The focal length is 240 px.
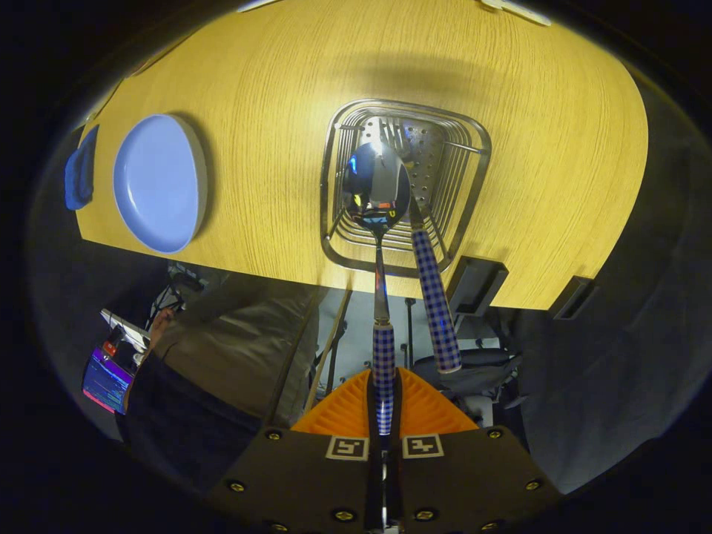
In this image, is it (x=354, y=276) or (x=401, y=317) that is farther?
(x=401, y=317)

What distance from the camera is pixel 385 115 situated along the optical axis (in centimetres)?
16.4

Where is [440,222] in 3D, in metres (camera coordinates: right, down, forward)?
(0.082, -0.052, 0.226)

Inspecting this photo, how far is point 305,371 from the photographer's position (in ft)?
1.354

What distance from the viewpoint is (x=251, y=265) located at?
0.291m

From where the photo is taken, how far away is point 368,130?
17.6cm

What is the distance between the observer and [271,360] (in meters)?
0.364

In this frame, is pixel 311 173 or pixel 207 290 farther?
pixel 207 290

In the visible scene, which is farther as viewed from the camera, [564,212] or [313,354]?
[313,354]

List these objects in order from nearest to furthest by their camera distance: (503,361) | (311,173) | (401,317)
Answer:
1. (311,173)
2. (503,361)
3. (401,317)

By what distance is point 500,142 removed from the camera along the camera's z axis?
0.540ft

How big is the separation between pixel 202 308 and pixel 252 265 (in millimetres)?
241

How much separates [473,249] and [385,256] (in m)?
0.099

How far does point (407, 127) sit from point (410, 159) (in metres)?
0.034

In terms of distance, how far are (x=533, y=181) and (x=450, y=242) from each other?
0.120 meters

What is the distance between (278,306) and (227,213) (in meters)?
0.272

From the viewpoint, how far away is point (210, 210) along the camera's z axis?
24.7cm

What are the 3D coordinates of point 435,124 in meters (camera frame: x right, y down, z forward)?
(0.062, -0.141, 0.165)

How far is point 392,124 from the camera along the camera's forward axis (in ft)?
0.557

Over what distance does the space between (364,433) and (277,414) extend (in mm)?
307

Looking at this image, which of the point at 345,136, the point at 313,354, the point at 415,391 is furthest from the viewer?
the point at 313,354

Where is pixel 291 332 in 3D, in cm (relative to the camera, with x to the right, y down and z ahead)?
(-12.4, 13.8, 43.0)

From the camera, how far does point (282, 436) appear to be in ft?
0.204
